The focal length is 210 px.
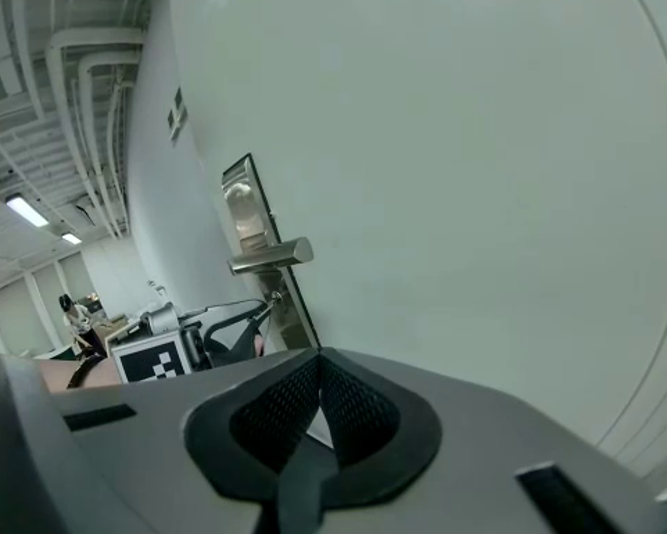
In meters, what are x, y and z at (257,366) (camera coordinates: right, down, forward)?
(-0.033, 0.045, 0.087)

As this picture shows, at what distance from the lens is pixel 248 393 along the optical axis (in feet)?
0.224

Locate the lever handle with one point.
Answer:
(271, 258)

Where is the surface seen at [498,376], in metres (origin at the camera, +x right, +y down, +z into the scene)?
(0.192, 0.130, 0.198)

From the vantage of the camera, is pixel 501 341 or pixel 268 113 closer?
pixel 501 341

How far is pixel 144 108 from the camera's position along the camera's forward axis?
0.655 m

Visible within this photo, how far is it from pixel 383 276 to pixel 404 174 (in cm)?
10.9

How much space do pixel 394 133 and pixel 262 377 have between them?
20.1cm

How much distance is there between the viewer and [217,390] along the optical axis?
6.7cm

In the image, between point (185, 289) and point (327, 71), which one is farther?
point (185, 289)

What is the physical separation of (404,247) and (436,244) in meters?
0.031

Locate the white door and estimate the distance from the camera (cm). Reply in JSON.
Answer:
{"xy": [499, 169], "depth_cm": 13.3}

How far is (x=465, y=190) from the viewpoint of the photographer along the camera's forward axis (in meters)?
0.154

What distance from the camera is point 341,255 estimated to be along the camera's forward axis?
9.72 inches

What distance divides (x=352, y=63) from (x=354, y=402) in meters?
0.256

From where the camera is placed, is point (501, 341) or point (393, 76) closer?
point (393, 76)

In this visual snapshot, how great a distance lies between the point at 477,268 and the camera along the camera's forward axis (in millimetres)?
174

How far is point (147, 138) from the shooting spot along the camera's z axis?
2.393 feet

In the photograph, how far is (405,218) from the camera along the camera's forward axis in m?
0.190
